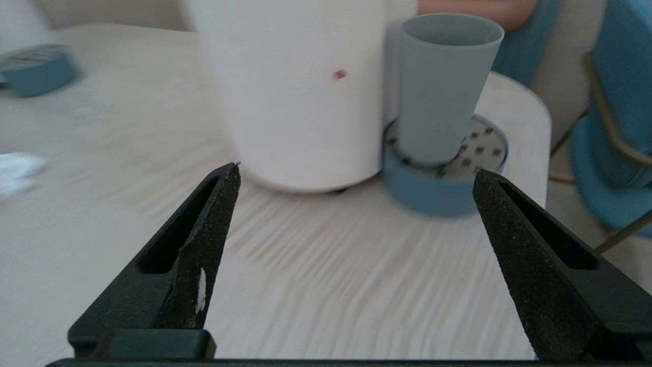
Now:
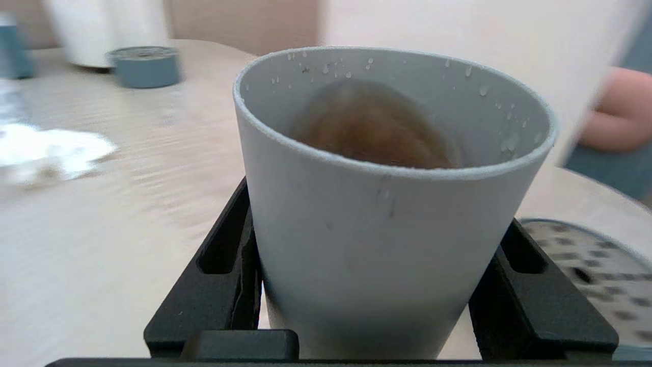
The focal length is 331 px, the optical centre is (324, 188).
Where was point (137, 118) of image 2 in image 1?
[49, 124]
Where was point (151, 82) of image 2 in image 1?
[48, 85]
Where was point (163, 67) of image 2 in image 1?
[57, 66]
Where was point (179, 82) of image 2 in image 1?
[78, 77]
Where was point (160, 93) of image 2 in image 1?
[62, 93]
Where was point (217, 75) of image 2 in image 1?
[116, 59]
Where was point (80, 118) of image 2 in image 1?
out of view
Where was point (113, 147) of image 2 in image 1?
[35, 158]
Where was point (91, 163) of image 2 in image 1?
[21, 179]
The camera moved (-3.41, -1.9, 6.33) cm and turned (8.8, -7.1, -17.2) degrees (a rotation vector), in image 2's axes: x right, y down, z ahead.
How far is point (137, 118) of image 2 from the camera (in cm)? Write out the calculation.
Match in image 1: (49, 124)
Lens distortion: small
With the camera's turn undone = (49, 124) rotated by (-8.8, 7.1, 17.2) degrees = (139, 114)
Parallax in y = 114 - 118 = -4 px, too small to triangulate
Estimated depth ≈ 55.4 cm
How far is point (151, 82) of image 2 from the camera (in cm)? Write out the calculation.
Match in image 1: (48, 85)
Lens distortion: small
With the camera's turn undone = (48, 85) rotated by (-8.8, 7.1, 17.2) degrees = (151, 83)
Parallax in y = 83 - 82 = 1 px, too small to triangulate
Estimated depth ≈ 65.2 cm
